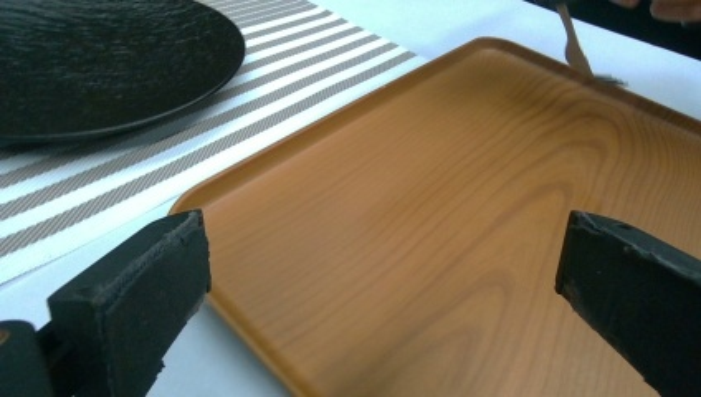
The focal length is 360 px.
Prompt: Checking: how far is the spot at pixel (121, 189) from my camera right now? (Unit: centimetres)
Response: 19.5

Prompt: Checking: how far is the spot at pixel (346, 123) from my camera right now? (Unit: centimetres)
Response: 25.2

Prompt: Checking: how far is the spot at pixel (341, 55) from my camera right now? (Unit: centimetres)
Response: 33.3

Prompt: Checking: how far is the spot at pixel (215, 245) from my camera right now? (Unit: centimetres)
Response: 17.6

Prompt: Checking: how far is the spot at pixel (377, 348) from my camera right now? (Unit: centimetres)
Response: 15.2

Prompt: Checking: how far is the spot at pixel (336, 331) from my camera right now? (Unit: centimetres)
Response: 15.5

